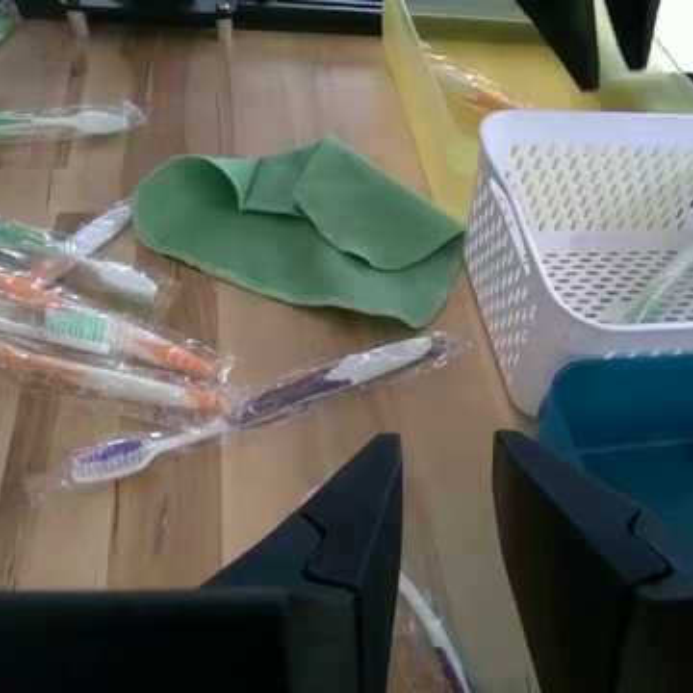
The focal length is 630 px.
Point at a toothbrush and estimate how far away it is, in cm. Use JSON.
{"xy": [112, 461], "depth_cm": 25.3}
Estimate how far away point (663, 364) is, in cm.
26.3
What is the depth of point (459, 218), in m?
0.375
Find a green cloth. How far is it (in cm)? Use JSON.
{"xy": [293, 222], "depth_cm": 36.4}
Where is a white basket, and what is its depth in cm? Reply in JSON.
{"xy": [605, 185], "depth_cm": 36.7}
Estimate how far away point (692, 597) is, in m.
0.050
